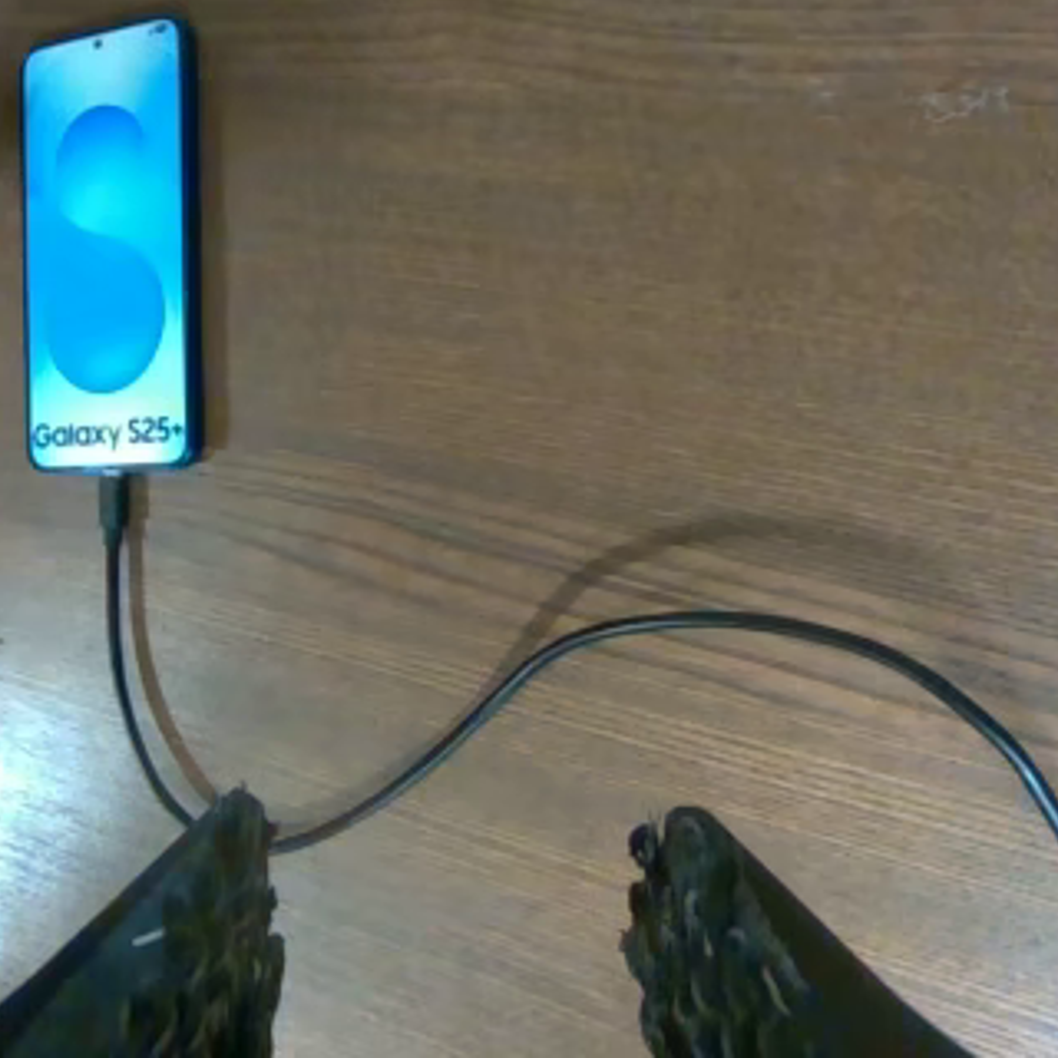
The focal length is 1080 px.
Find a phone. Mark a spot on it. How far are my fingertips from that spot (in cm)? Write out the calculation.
Where the fingertips would meet: at (467, 854), depth ~ 9.5 cm
Phone: at (107, 81), depth ~ 38.4 cm
Forward = object depth - fingertip depth = 38.4 - 9.5 = 28.9 cm
Right of the fingertips ~ -13.0 cm
Down from the fingertips ~ -17.1 cm
Distance = sqrt(forward**2 + right**2 + down**2) = sqrt(28.9**2 + (-13.0)**2 + (-17.1)**2) = 36.0 cm
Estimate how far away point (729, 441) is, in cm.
31.1
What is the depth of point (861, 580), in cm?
29.6
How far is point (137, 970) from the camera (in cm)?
6.3
